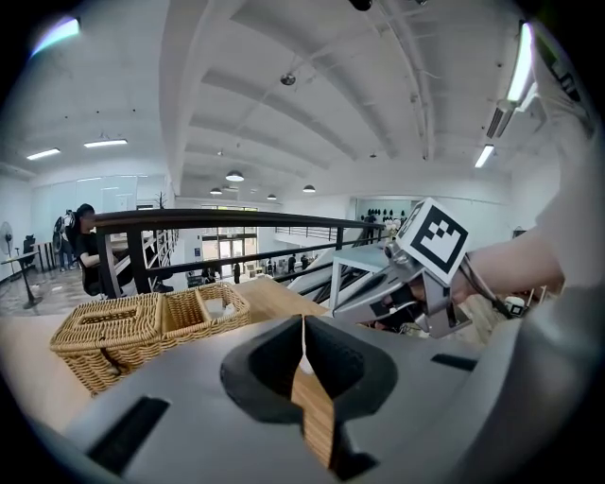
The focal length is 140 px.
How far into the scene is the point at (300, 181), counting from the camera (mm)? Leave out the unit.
7148
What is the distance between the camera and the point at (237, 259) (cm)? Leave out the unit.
70.4
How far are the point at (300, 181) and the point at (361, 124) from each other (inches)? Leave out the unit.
171.1
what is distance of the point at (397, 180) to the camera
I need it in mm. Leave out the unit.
4614
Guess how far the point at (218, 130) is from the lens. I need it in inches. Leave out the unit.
125.5
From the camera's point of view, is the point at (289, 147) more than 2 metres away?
yep
